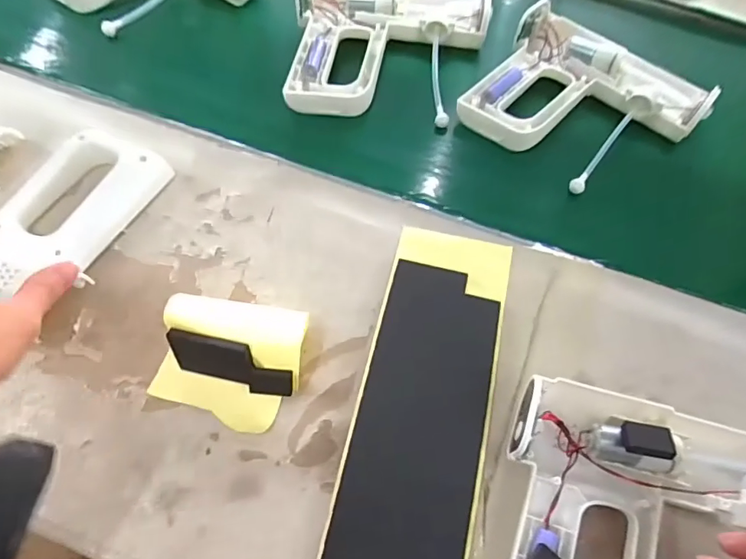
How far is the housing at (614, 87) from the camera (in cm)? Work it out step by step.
Opposite edges: (519, 22), (692, 132)
Real span: about 20.9 cm
Span in the image = sqrt((692 - 519)^2 + (132 - 22)^2) = 205 px
Focal length: about 490 px
Depth = focal length * real span / span in the image = 490 * 20.9 / 205 = 50.0 cm
